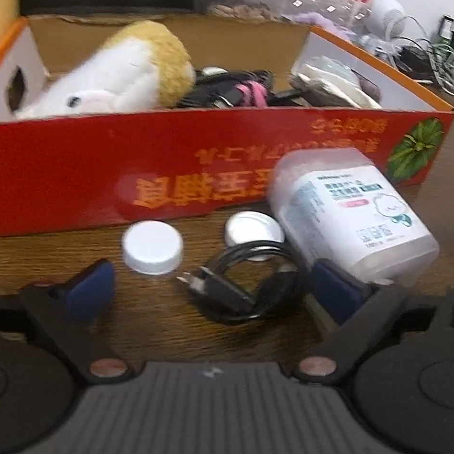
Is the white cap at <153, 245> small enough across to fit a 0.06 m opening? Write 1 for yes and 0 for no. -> 1
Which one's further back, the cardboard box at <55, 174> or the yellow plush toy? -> the yellow plush toy
